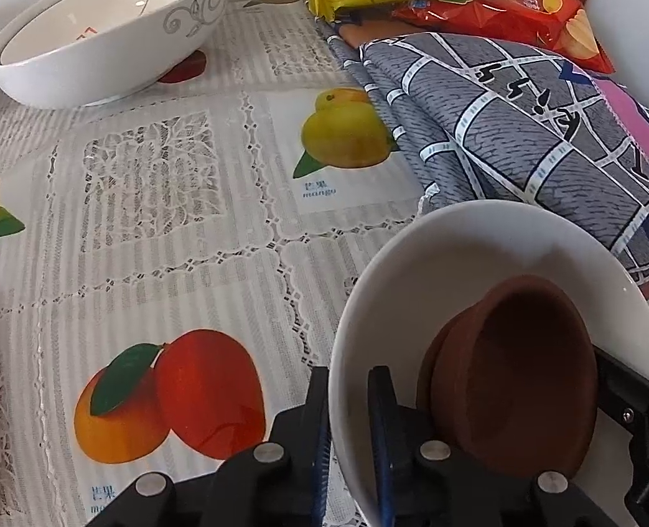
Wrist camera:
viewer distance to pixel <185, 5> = 0.17 m.
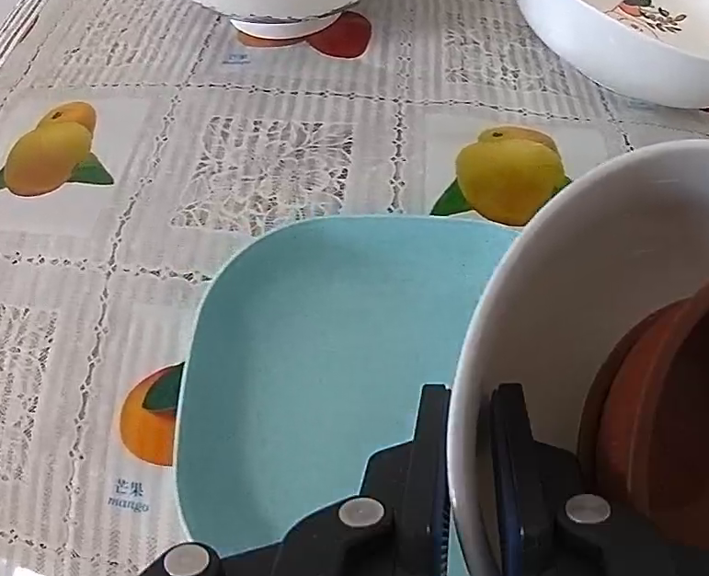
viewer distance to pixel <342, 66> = 0.31 m.
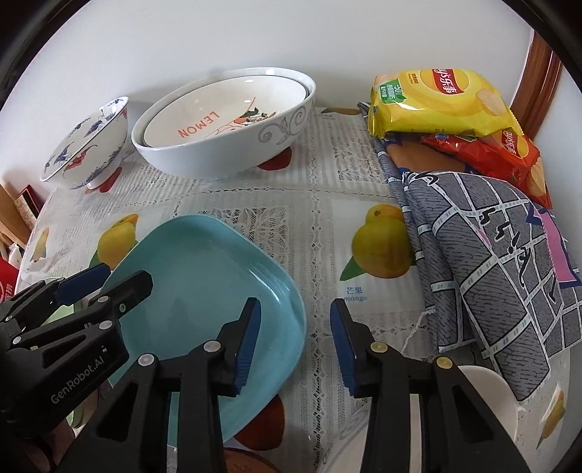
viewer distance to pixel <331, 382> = 0.12 m.
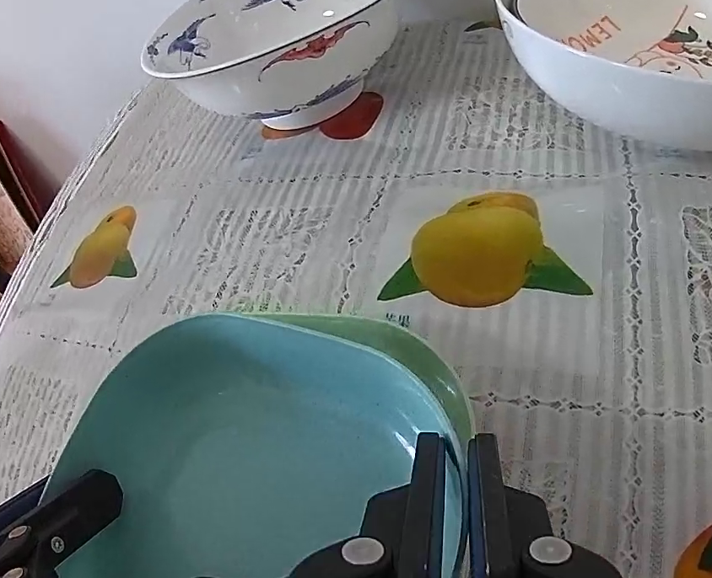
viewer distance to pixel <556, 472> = 0.16 m.
